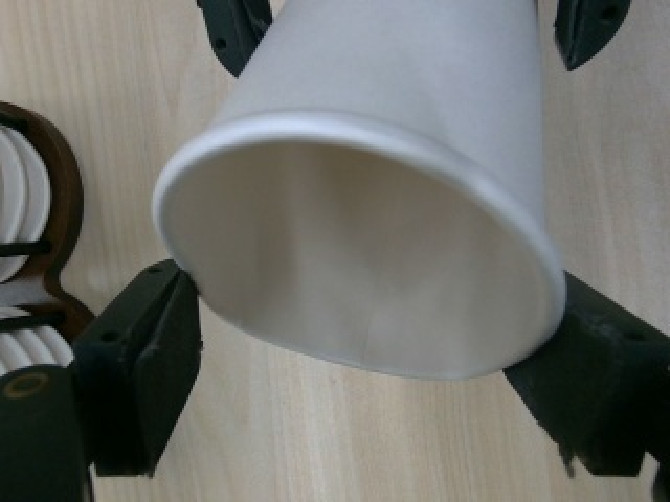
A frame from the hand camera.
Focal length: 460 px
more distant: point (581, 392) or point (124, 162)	Point (124, 162).
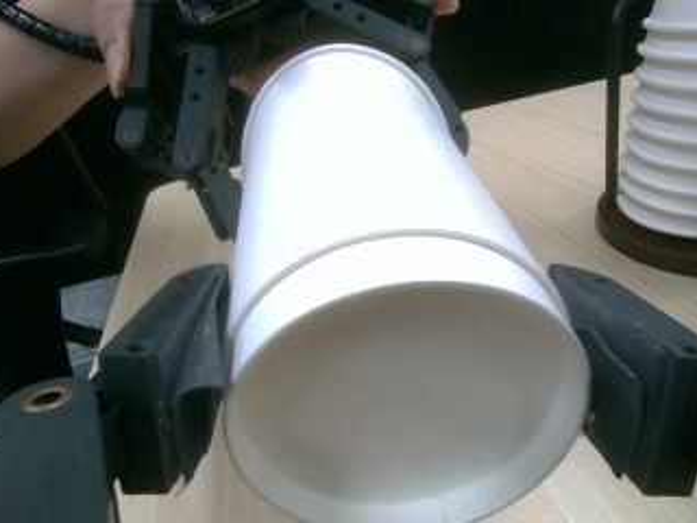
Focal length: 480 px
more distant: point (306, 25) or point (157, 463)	Point (306, 25).
